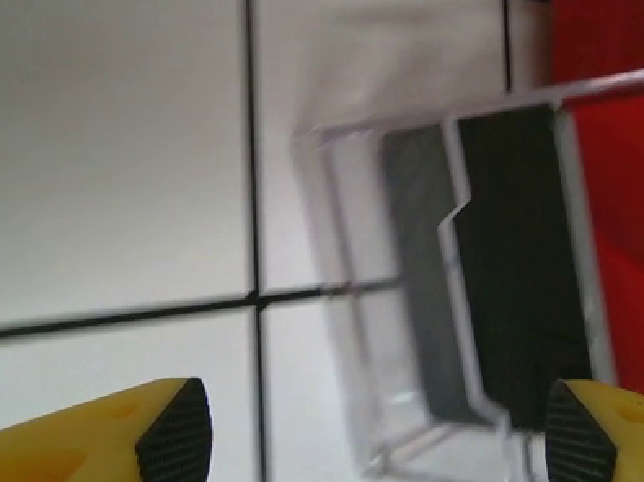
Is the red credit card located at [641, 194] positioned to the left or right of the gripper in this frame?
right
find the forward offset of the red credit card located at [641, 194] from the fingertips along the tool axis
89 millimeters
